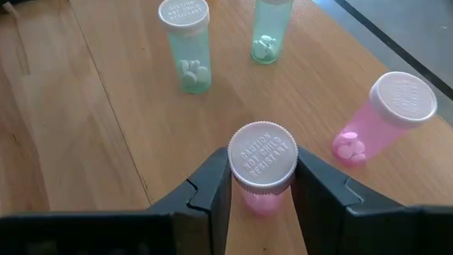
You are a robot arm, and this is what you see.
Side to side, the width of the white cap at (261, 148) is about 1.0 inches.
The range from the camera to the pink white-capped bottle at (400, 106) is 4.2 inches.
